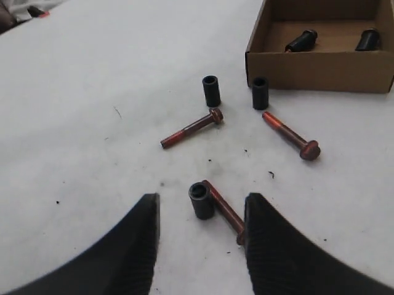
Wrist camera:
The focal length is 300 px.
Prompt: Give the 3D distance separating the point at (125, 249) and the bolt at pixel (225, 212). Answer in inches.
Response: Estimated: 6.9 inches.

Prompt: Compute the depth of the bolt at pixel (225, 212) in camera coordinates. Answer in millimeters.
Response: The bolt at pixel (225, 212) sits about 243 millimeters away.

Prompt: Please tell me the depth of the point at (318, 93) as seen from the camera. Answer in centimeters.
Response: Roughly 32.4 centimeters.

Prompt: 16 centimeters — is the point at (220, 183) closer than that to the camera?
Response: No

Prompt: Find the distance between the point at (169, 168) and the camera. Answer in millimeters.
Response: Around 289 millimeters.

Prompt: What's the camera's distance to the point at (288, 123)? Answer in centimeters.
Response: The camera is 30.3 centimeters from the point at (288, 123).

